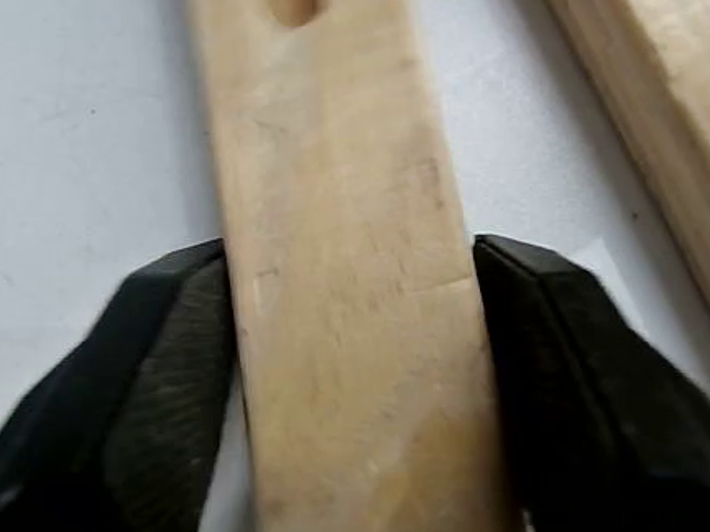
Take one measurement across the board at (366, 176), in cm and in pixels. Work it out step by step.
Actual size ≈ 3.8 cm
Opposite edges: (221, 200), (449, 164)
Size in pixels = √((449 − 221)² + (200 − 164)²) = 231 px
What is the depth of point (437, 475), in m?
0.071
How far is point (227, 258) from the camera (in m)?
0.081
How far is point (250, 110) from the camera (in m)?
0.084
